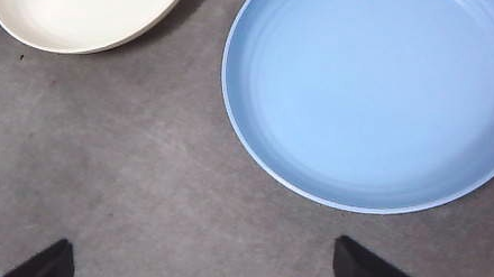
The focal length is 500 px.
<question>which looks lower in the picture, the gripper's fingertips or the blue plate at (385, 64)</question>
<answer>the gripper's fingertips</answer>
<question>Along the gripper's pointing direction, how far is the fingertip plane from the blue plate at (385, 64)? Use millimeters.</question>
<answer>237 mm</answer>
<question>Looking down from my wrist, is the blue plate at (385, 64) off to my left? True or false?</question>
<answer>false</answer>
